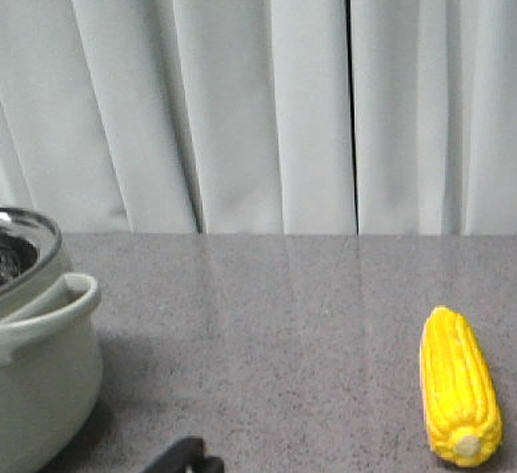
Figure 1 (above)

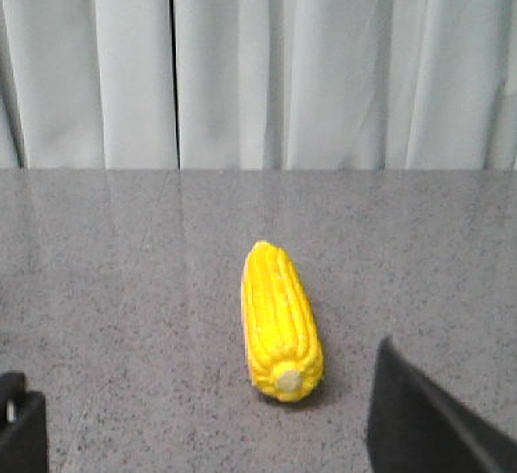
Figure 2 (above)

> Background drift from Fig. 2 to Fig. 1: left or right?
Right
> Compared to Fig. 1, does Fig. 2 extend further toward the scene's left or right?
Right
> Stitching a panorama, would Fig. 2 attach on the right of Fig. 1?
Yes
